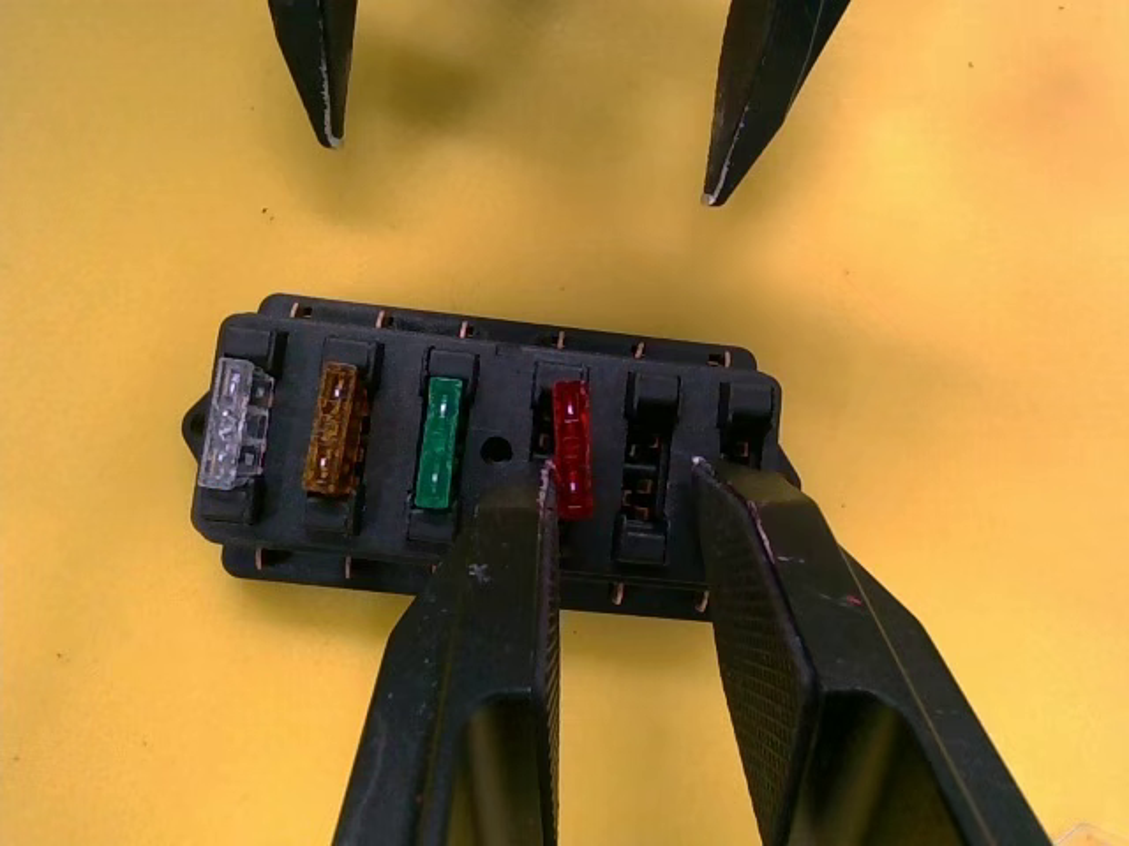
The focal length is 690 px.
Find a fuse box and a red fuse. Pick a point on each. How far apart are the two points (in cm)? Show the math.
Fuse box: pixel (284, 531), depth ~ 10.3 cm
Red fuse: pixel (570, 446), depth ~ 10.4 cm
Offset across the image ~ 4.5 cm
Depth offset = 10.4 - 10.3 = 0.1 cm
Total distance = sqrt(offset across the image**2 + depth offset**2) = sqrt(4.5**2 + 0.1**2) = 4.5 cm
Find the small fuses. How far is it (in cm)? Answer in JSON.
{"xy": [440, 443], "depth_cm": 10.2}
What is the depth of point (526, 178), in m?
0.148
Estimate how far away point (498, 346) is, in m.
0.111
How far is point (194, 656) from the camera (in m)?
0.122
